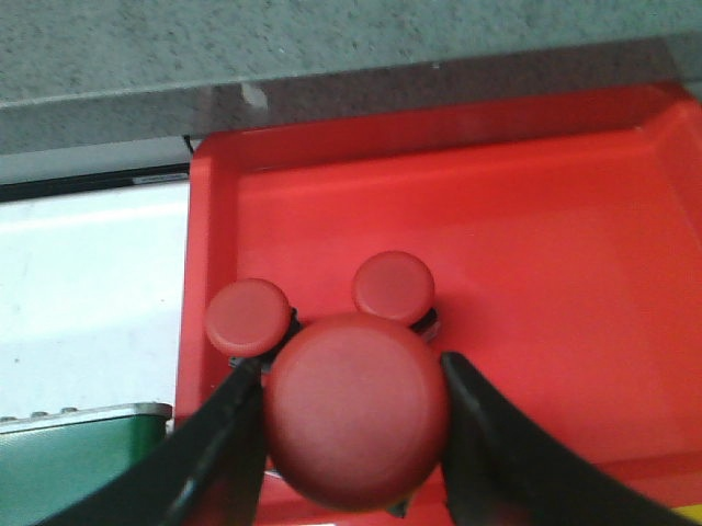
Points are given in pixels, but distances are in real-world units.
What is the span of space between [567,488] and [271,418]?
2.04 inches

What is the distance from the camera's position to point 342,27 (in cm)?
31.2

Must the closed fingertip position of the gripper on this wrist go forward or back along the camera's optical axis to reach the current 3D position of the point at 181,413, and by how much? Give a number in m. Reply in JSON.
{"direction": "forward", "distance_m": 0.152}

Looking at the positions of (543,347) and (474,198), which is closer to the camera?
(543,347)

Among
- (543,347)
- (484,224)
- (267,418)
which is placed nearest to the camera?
(267,418)

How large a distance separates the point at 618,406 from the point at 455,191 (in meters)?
0.158

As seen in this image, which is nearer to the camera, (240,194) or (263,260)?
(263,260)

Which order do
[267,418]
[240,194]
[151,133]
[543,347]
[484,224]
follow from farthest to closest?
[240,194] → [484,224] → [151,133] → [543,347] → [267,418]

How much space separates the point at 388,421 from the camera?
0.097m

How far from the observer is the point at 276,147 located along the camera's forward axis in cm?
36.0

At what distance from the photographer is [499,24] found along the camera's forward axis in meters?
0.306

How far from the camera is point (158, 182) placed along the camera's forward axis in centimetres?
38.5

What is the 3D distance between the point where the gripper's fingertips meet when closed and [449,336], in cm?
20.2

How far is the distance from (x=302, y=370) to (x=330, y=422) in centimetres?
1.1

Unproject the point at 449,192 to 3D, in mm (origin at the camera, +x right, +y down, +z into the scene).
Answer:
(68, -39, 360)

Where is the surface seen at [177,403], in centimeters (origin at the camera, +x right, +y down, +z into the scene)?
(-8.5, 7.7, 27.1)

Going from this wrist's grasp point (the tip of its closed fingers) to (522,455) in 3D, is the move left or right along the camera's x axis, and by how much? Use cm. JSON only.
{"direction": "right", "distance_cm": 2.1}

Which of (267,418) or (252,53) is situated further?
(252,53)

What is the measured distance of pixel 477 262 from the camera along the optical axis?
333 mm

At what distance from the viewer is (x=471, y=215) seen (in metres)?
0.350

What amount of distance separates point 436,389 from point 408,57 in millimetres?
237

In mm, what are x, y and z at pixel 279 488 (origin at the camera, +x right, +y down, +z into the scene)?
(-35, 121, 276)

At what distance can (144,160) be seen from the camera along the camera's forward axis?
1.230ft

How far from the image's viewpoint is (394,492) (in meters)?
0.094

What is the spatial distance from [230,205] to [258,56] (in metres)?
0.100

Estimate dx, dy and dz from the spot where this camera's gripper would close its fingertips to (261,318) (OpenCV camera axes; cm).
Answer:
(-4.2, -0.1, 12.7)

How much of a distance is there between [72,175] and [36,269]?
0.232 feet
